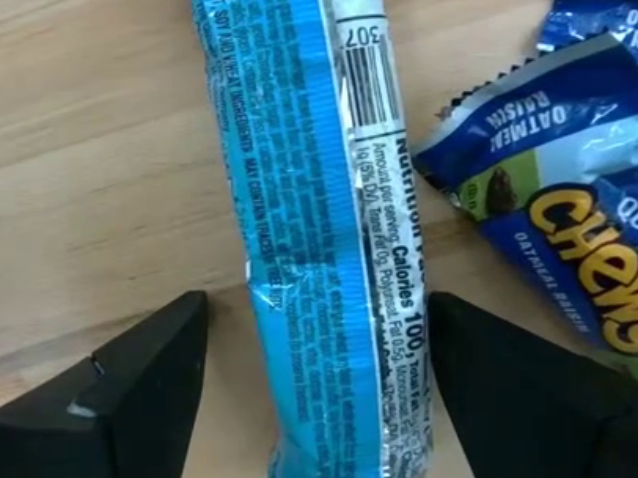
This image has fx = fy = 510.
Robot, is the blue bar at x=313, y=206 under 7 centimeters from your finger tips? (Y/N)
Y.

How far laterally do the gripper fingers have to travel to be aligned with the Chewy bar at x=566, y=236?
39 millimeters right, approximately.

